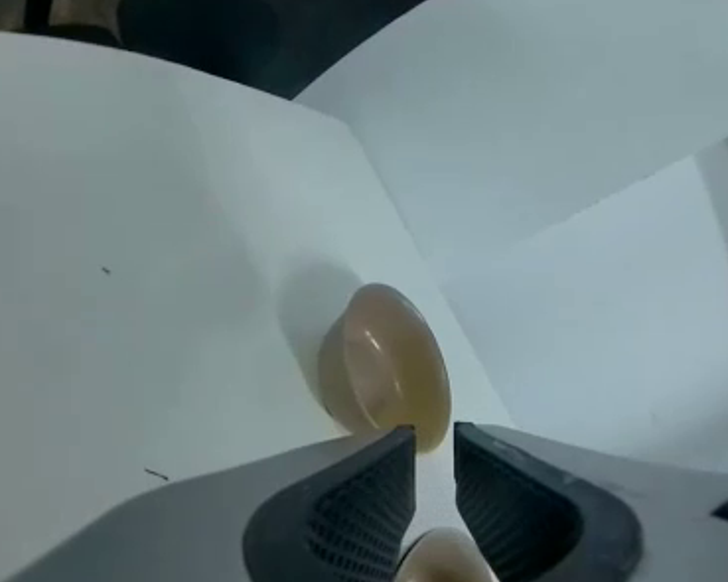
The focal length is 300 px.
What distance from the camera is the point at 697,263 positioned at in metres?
0.373

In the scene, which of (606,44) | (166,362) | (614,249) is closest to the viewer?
(166,362)

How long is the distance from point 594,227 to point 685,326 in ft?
1.044

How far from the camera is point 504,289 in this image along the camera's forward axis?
575mm

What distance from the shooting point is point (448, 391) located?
221mm

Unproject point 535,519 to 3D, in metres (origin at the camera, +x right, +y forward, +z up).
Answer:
(0.041, 0.057, -0.060)

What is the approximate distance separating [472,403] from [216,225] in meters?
0.357

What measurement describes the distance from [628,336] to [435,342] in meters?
0.556

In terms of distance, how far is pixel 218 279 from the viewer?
16.3cm

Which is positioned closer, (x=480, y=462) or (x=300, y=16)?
(x=480, y=462)

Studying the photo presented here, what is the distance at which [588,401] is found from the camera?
21.54 inches

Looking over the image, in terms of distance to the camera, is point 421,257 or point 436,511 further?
point 421,257

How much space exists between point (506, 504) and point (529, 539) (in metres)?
0.012

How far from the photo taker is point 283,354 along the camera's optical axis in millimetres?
177

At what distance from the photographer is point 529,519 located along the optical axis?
2.35 inches

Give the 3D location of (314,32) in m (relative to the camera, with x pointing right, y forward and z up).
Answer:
(-0.118, 0.473, 0.491)

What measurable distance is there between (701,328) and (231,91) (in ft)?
2.934

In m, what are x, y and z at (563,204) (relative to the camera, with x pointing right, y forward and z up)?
(0.268, 0.338, 0.121)

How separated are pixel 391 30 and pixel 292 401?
1.680 feet

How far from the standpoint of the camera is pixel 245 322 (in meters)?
0.166

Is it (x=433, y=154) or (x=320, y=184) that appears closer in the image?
(x=320, y=184)

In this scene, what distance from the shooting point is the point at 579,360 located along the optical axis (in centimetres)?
53.8

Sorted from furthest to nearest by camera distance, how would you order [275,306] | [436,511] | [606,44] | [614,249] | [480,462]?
[614,249] → [606,44] → [436,511] → [275,306] → [480,462]
